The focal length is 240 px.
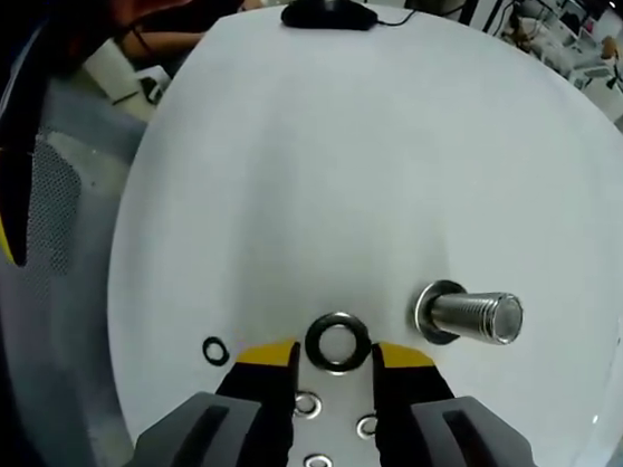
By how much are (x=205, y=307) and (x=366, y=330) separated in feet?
0.316

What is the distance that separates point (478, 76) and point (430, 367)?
271mm

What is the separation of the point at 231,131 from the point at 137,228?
0.105m

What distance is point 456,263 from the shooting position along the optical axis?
124mm

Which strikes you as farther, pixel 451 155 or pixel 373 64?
pixel 373 64

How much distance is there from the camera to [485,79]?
6.33 inches

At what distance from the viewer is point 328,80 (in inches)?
6.55

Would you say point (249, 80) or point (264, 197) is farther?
point (249, 80)

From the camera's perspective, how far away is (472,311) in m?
0.068

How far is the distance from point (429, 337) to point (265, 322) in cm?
9.0

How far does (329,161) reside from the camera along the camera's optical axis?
14.6 cm

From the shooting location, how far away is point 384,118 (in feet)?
0.499

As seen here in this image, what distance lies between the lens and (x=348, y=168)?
14.4cm

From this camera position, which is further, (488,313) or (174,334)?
(174,334)

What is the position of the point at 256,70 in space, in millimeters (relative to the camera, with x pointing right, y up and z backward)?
(-53, 151, -179)

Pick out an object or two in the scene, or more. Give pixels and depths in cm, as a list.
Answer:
- large upright bolt [472, 315]: 6.7 cm
- large washer [318, 343]: 12.0 cm

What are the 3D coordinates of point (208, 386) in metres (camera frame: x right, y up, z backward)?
(-0.068, -0.096, -0.118)

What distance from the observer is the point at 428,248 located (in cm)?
12.7
